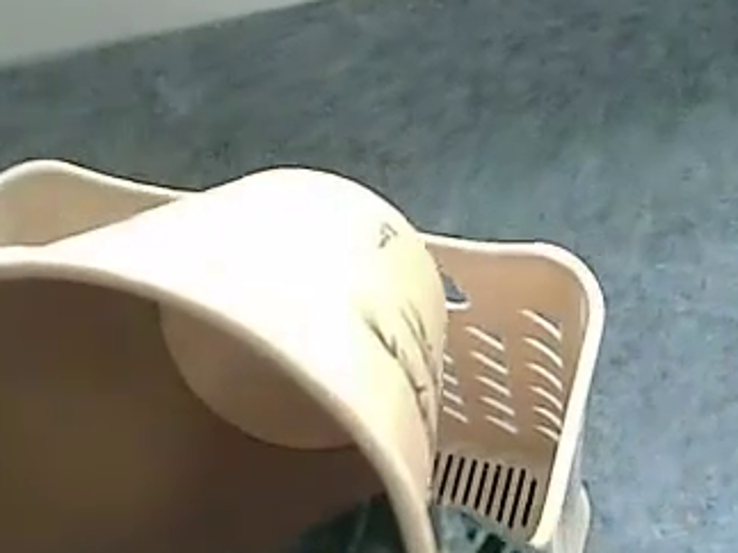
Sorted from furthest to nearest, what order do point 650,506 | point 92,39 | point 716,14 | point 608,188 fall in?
1. point 92,39
2. point 716,14
3. point 608,188
4. point 650,506

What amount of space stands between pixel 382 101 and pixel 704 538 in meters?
0.228

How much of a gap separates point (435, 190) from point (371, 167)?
0.030 metres

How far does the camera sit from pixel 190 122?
46.3 centimetres

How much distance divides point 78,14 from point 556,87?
0.212 m

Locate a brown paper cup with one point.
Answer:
[99,485]

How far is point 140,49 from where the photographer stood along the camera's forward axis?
0.488 meters

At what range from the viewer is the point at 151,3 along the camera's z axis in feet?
1.563

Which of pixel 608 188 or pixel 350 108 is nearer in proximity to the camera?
pixel 608 188

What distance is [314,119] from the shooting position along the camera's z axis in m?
0.453

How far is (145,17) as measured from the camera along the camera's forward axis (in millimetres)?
483

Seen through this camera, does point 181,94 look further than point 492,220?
Yes

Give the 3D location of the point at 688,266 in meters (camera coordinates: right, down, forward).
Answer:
(0.124, -0.004, 0.389)

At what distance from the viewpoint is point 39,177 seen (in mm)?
257

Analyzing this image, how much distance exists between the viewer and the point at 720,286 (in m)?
0.382

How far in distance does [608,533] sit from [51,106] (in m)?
0.306

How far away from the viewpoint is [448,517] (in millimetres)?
120

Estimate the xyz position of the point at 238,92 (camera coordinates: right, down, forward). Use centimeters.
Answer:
(-5.6, -8.1, 46.7)
